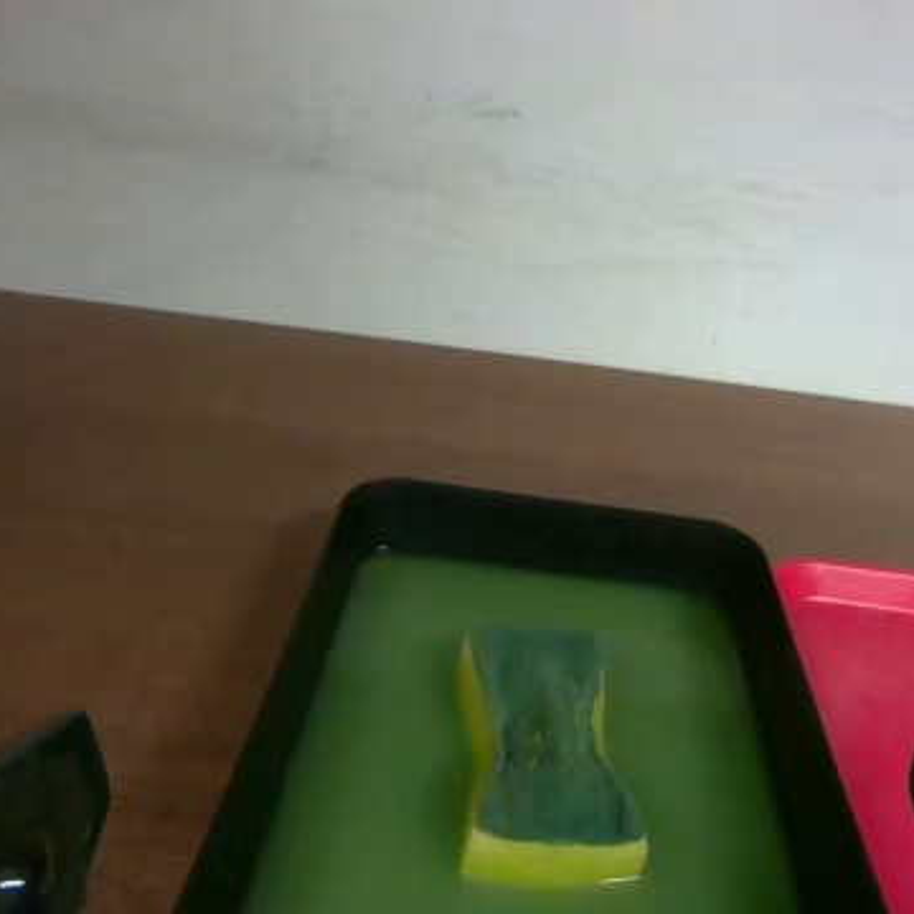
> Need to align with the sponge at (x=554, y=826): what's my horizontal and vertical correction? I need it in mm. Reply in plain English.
Approximately 12 mm to the right and 136 mm down.
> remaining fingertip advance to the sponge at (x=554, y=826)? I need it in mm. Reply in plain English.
Estimated 103 mm.
